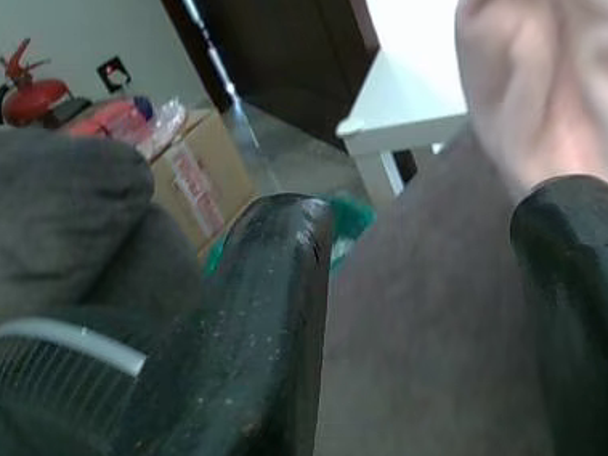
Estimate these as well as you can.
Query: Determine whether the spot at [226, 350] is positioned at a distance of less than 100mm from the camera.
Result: yes
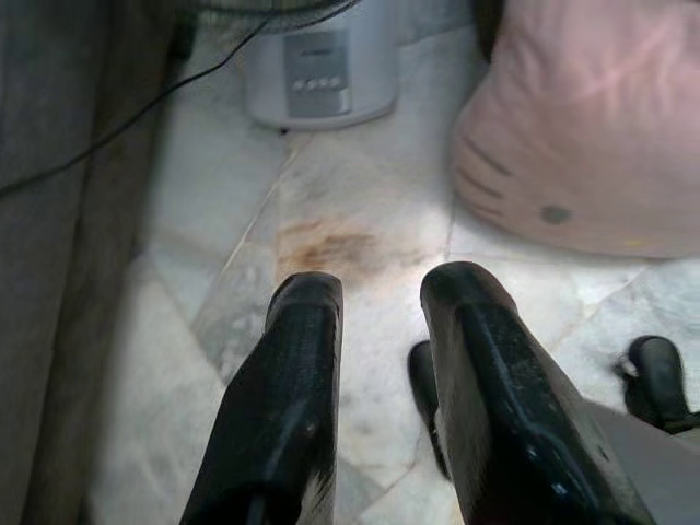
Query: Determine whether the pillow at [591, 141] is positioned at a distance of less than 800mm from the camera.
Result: yes
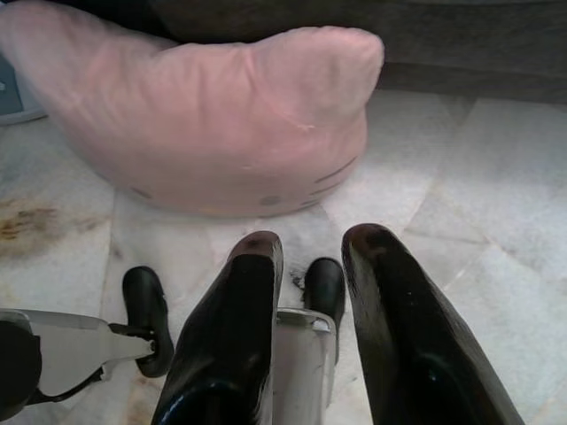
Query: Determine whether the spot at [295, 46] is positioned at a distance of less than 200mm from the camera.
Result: no
